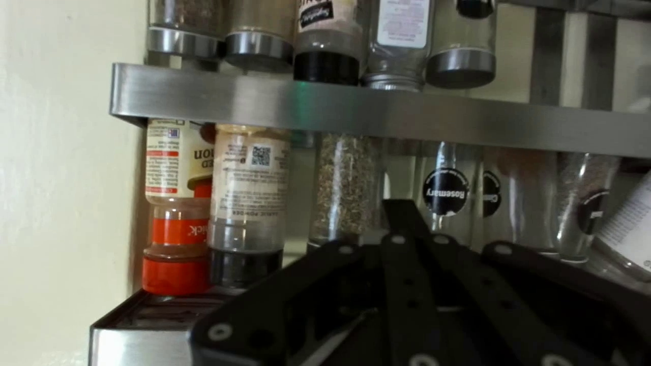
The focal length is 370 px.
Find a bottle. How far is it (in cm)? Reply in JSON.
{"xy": [252, 148], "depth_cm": 20.1}
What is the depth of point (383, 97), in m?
0.194
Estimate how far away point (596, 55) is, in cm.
30.1
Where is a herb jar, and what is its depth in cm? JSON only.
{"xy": [261, 32], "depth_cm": 23.0}
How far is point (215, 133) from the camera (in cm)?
22.3
